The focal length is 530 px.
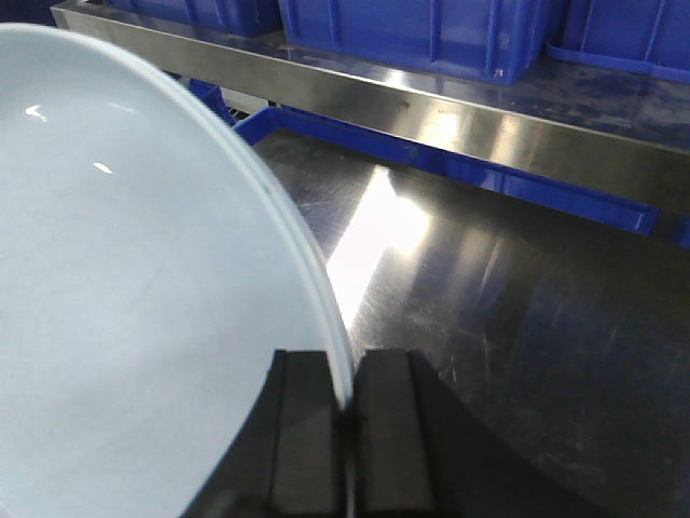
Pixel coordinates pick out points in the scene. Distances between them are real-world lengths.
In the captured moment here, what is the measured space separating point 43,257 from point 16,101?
0.042m

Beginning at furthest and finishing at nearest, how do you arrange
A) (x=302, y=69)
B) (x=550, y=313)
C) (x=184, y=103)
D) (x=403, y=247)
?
(x=302, y=69) > (x=403, y=247) > (x=550, y=313) > (x=184, y=103)

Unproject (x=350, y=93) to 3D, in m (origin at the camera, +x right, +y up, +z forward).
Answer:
(0.007, 0.163, 0.588)

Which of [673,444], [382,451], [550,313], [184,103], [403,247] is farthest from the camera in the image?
[403,247]

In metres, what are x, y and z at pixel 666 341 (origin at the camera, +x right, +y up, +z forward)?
(0.243, -0.076, 0.404)

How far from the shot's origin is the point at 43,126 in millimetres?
141

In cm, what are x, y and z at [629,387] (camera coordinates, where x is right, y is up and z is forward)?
(20.0, -10.3, 37.6)

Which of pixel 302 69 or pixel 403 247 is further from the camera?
pixel 302 69

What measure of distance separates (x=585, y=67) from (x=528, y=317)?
0.970 feet

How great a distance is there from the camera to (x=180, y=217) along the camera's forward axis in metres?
0.136

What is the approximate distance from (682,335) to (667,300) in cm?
3.7

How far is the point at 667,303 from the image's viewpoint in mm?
433

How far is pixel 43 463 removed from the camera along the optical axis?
0.149 metres

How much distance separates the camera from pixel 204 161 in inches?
5.03

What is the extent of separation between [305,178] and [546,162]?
0.872ft

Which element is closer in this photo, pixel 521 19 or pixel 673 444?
pixel 673 444

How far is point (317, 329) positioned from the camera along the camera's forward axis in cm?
12.5

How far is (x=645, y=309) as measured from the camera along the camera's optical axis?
1.414ft

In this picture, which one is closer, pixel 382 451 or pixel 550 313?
pixel 382 451

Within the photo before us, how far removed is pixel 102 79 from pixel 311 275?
0.238 ft

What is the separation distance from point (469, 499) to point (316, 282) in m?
0.049

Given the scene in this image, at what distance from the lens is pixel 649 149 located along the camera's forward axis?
0.431 m

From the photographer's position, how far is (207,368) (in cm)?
14.0
